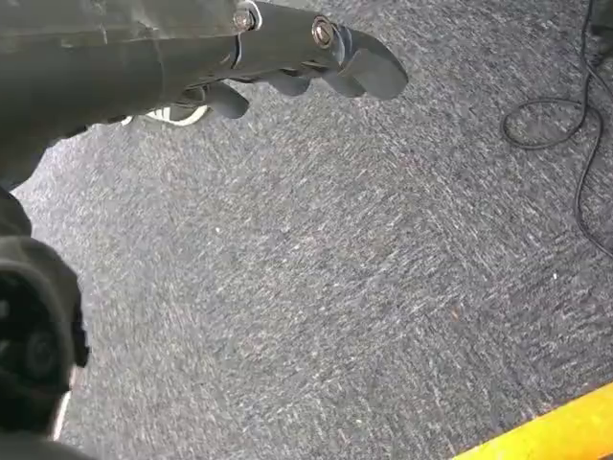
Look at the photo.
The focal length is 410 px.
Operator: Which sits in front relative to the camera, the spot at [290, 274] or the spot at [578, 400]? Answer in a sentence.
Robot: The nearer one is the spot at [578, 400].
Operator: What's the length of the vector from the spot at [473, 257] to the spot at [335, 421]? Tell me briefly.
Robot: 11.4 inches or so.
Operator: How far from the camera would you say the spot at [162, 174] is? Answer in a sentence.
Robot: That's 34.7 inches.
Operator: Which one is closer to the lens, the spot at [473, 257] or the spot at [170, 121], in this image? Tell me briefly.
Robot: the spot at [473, 257]
